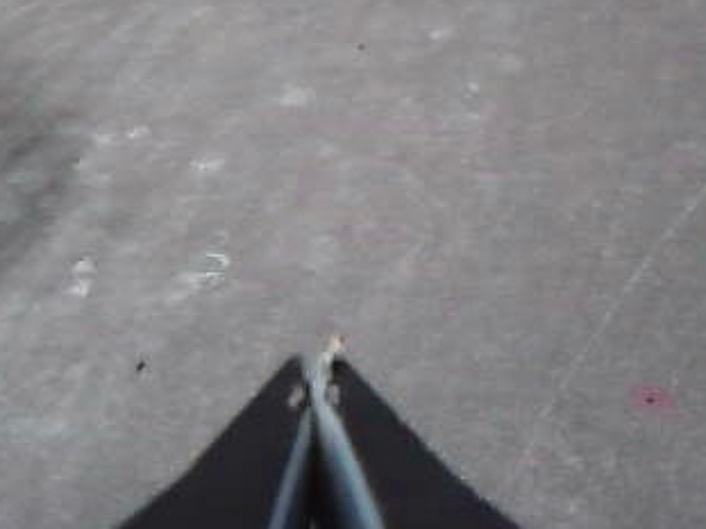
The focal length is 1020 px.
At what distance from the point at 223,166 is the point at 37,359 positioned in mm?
125

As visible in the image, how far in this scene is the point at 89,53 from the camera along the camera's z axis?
0.55m

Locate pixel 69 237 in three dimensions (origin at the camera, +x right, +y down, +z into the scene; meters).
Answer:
(-0.113, -0.011, 0.405)

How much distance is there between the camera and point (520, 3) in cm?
52.1

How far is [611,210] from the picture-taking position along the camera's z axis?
0.37 meters

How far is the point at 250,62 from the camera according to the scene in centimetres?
51.3

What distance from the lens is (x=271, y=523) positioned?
0.295 ft

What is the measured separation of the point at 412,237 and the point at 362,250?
19 millimetres

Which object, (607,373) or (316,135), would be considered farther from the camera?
(316,135)

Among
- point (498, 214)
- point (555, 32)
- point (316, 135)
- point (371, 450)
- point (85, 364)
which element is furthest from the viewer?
point (555, 32)

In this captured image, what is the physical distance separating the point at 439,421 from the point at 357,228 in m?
0.10

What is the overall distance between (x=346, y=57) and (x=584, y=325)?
0.756ft

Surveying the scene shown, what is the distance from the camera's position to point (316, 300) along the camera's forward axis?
0.35 metres

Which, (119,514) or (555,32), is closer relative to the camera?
(119,514)

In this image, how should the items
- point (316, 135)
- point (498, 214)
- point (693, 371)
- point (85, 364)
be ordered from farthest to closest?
point (316, 135) > point (498, 214) > point (85, 364) > point (693, 371)

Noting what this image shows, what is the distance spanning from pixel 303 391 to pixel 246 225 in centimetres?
28.1

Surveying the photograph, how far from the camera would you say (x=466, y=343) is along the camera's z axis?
322mm

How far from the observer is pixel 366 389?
4.69 inches

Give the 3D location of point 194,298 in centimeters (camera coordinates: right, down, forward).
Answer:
(-5.6, 1.2, 36.1)

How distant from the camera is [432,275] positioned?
1.153 ft

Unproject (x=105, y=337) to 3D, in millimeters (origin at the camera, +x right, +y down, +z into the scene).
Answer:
(-85, 25, 350)

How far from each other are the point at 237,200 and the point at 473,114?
0.11 metres

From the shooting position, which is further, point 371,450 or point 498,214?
point 498,214
